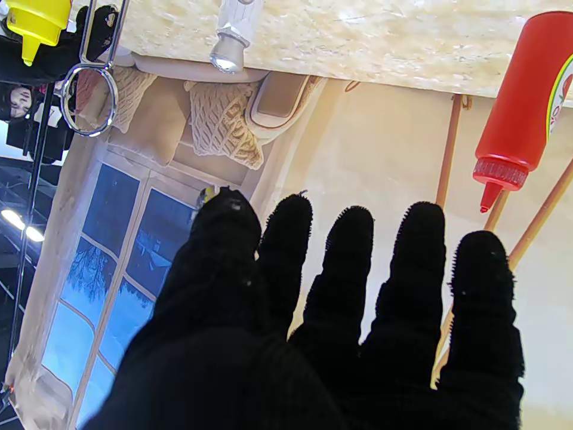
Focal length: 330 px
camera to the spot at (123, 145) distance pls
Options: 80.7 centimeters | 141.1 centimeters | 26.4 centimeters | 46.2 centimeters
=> 80.7 centimeters
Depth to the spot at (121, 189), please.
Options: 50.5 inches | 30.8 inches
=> 30.8 inches
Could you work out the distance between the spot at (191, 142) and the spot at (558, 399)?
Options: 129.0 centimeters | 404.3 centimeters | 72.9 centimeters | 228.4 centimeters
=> 72.9 centimeters
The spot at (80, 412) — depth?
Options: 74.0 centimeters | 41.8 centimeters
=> 74.0 centimeters
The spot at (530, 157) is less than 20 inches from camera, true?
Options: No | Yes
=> Yes
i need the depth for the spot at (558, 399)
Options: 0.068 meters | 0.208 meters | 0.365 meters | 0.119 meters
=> 0.365 meters
